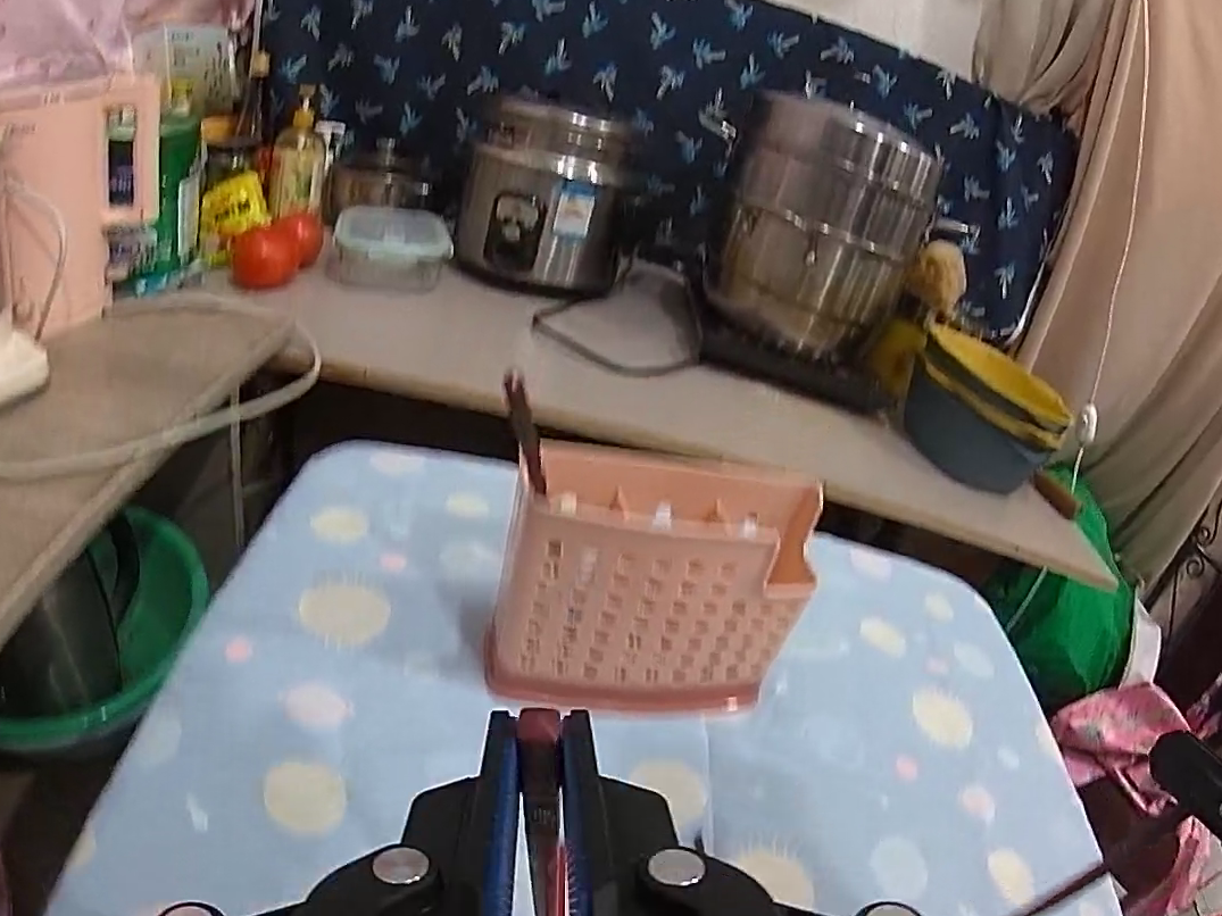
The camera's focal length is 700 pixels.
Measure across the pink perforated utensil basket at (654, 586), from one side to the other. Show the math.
Real span ≈ 15.8 cm
Edges: (636, 711), (672, 460)
Span in pixels = √((672 − 636)² + (711 − 460)²) = 254 px
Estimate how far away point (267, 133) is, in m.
0.891
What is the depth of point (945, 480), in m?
0.773
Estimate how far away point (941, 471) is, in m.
0.792
